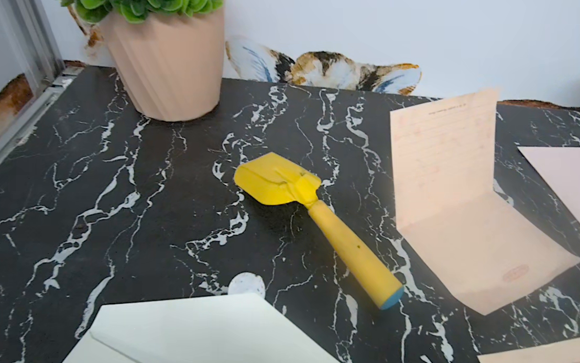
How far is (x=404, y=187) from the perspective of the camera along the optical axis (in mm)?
324

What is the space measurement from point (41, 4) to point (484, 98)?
562mm

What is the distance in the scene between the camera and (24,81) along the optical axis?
20.05 inches

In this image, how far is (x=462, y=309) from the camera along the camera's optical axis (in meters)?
0.28

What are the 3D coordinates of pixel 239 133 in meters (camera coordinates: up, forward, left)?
(0.051, 0.425, 0.060)

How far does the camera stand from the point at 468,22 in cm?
48.8

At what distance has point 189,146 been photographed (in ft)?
1.32

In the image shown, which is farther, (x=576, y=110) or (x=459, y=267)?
(x=576, y=110)

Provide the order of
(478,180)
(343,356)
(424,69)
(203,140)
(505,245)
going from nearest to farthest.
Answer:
(343,356) < (505,245) < (478,180) < (203,140) < (424,69)

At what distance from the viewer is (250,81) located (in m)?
0.52

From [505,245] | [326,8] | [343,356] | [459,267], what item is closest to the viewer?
[343,356]

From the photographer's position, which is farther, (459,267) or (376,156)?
(376,156)

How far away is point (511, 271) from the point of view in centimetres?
30.4

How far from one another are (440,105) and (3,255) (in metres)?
0.39

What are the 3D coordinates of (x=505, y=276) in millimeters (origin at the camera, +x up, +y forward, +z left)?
(-79, 300, -191)

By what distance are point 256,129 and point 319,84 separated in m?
0.16

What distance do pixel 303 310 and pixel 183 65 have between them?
0.26 meters

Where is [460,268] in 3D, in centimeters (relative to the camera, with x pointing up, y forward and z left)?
(-7.3, 30.3, -15.2)

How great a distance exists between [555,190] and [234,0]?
17.60 inches

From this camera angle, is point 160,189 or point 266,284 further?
point 160,189

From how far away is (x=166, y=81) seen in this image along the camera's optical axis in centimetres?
38.4

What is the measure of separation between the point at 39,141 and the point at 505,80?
0.62m

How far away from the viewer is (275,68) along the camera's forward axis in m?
0.54
